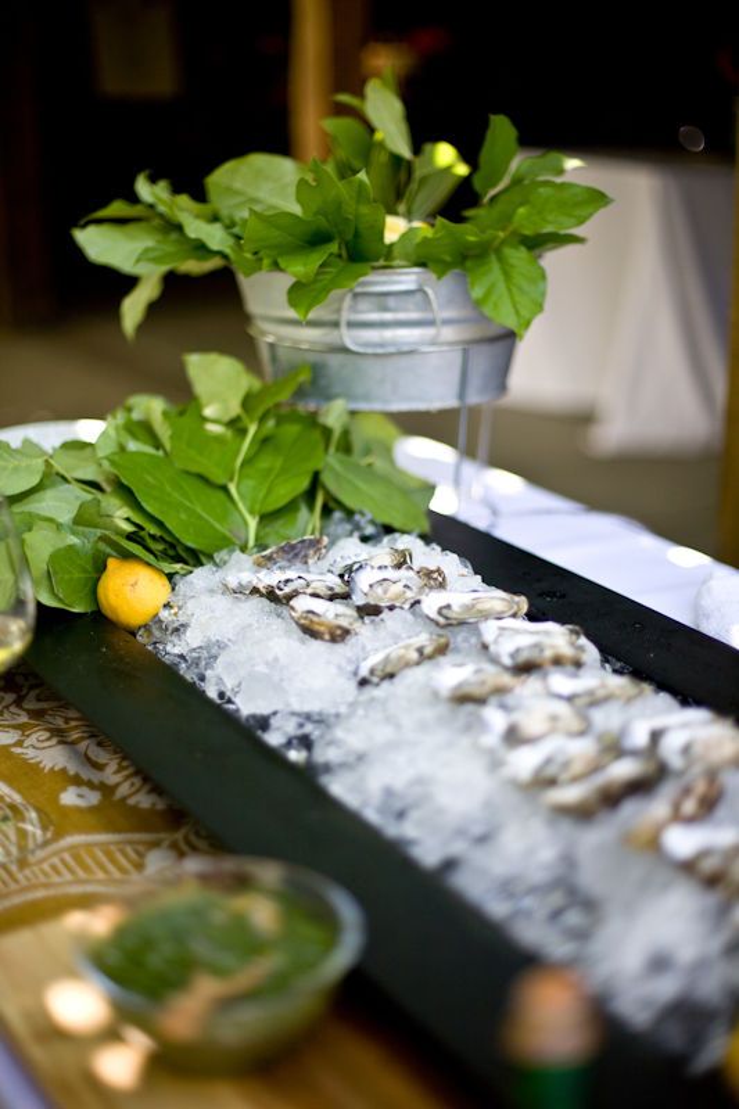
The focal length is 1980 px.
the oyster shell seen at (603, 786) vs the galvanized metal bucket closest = the oyster shell
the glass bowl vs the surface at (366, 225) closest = the glass bowl
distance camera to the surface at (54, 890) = 4.2 feet
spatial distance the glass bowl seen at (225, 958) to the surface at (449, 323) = 2.5 feet
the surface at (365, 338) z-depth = 5.5 feet
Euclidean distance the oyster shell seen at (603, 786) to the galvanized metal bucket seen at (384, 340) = 2.0 feet
